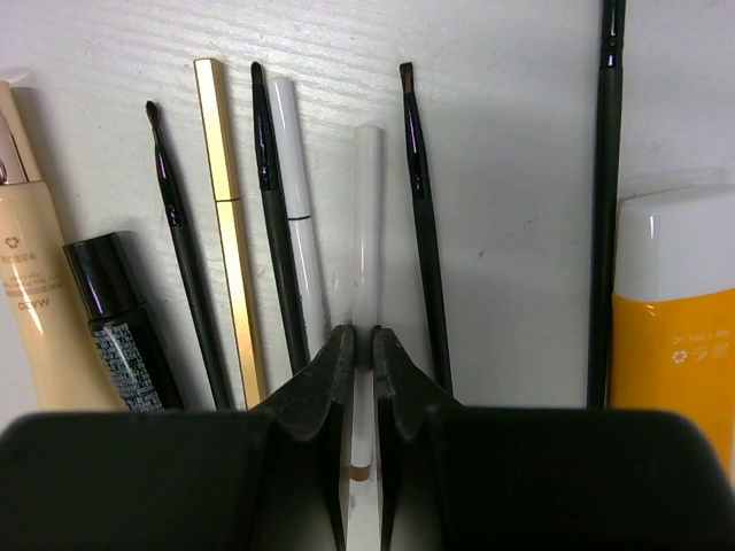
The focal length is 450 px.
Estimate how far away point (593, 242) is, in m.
0.14
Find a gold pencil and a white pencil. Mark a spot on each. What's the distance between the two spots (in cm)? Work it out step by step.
Gold pencil: at (210, 79), depth ≈ 12.8 cm
White pencil: at (369, 137), depth ≈ 13.2 cm
Difference across the image ≈ 4.8 cm
Depth difference = 13.2 - 12.8 = 0.4 cm
Distance = √(difference across the image² + depth difference²) = √(4.8² + 0.4²) = 4.8 cm
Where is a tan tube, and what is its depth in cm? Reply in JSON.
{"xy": [72, 379], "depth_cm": 14.6}
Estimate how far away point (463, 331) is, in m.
0.15
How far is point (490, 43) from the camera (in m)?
0.12
